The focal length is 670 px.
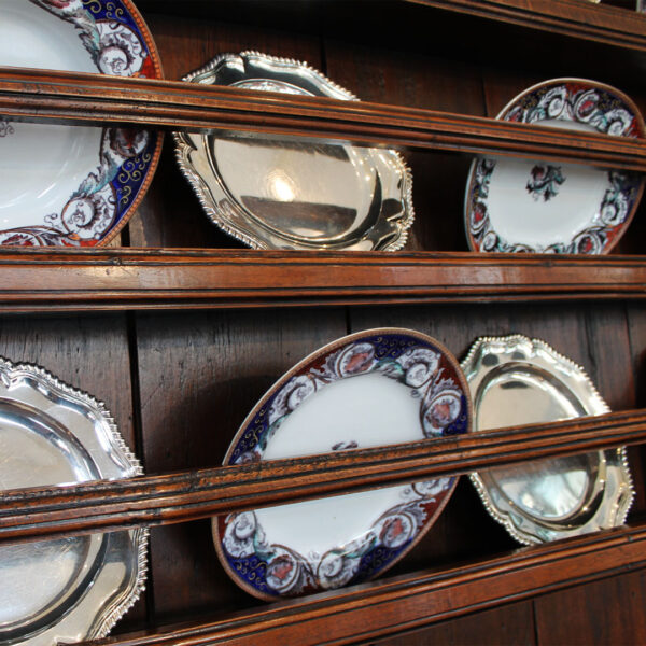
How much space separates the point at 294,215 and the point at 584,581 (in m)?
0.40

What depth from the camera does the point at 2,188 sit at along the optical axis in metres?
0.47

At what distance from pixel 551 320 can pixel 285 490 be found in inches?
15.7

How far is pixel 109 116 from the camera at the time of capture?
0.44 metres

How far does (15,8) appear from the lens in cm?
48

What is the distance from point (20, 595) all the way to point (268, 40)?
51 centimetres

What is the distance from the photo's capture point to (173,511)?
406 millimetres

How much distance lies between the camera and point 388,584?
1.66 feet

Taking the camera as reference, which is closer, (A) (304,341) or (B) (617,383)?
(A) (304,341)

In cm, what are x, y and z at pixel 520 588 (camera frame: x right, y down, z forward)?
(16, 22, 54)

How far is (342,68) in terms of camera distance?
2.16ft

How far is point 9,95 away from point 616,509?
2.07ft

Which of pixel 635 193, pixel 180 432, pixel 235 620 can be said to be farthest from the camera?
pixel 635 193

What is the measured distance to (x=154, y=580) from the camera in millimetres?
509

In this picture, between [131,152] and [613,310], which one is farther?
[613,310]

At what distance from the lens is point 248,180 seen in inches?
21.9

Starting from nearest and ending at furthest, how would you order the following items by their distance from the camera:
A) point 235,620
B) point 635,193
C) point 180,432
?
1. point 235,620
2. point 180,432
3. point 635,193

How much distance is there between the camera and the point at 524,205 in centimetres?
66

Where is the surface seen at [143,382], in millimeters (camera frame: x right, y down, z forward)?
(-142, 47, 527)

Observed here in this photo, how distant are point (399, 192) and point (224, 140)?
17 centimetres

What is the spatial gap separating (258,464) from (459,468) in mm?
156

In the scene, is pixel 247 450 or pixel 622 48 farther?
pixel 622 48

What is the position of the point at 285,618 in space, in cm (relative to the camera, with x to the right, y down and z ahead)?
(-3, 20, 46)
